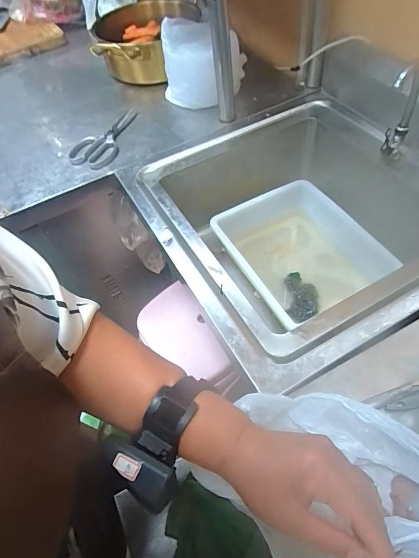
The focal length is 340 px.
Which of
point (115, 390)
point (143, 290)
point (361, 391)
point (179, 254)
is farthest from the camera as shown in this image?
point (143, 290)

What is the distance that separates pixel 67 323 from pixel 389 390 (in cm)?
39.3

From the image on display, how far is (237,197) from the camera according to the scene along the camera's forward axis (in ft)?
3.069

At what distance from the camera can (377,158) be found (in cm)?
74.4

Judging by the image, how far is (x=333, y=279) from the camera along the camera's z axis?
0.749m

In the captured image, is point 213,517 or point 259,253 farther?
point 259,253

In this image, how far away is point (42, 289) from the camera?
0.910 feet

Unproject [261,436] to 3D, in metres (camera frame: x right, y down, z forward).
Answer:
(0.042, 0.128, 0.262)

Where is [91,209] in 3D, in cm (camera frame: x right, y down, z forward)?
(-29.6, -17.0, 90.9)

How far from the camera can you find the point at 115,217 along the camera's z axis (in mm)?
896

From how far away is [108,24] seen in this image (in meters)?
1.190

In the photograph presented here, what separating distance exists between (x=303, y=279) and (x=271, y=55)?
3.320ft

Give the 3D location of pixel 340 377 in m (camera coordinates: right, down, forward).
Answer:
(0.180, 0.136, 0.444)

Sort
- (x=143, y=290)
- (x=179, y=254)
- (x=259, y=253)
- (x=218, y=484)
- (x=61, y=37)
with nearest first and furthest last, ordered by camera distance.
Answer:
(x=218, y=484)
(x=179, y=254)
(x=259, y=253)
(x=143, y=290)
(x=61, y=37)

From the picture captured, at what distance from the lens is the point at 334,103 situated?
2.710 ft

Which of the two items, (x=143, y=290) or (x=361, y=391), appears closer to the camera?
(x=361, y=391)

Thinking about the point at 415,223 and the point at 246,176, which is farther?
the point at 246,176

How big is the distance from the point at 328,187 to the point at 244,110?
0.934ft

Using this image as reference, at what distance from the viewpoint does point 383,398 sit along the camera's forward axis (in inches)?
16.35

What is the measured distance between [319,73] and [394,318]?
0.680 metres

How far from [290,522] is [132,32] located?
1.181 metres

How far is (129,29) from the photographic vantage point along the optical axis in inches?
40.03

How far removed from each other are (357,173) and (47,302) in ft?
2.472
